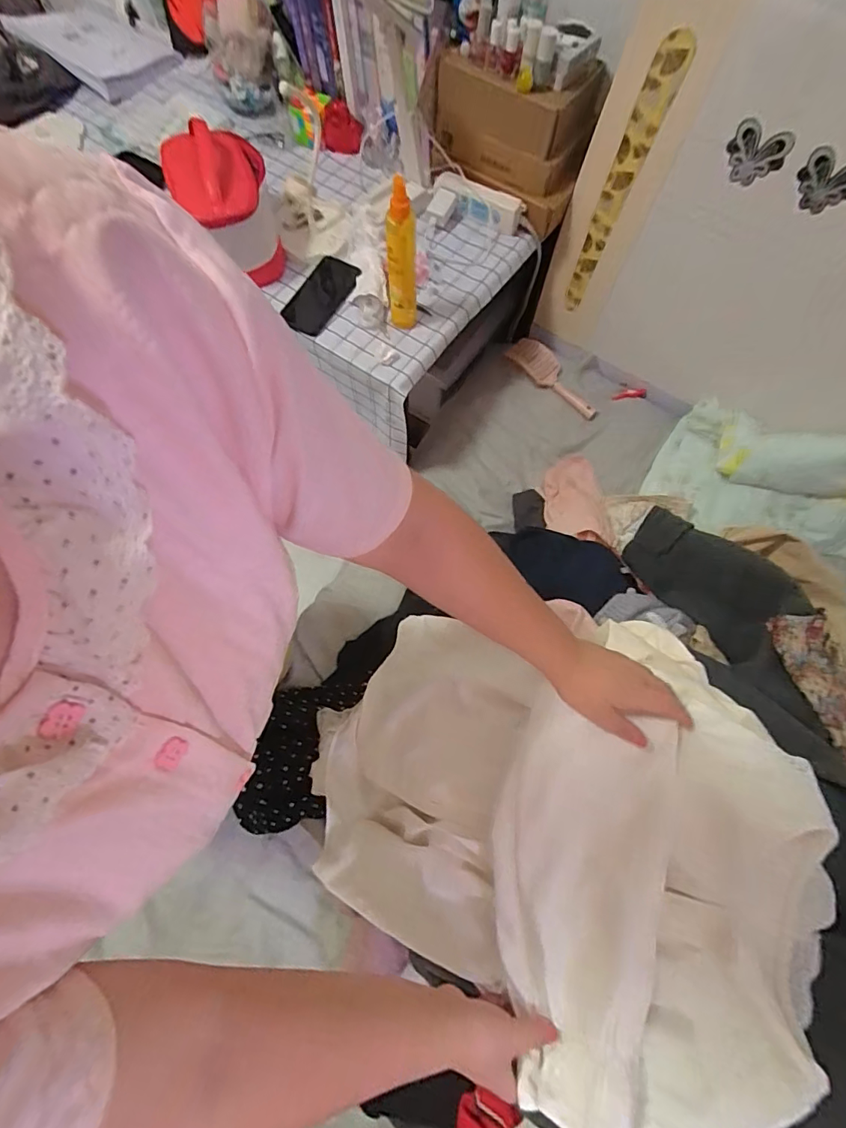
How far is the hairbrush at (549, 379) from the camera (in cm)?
104.4
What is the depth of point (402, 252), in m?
0.688
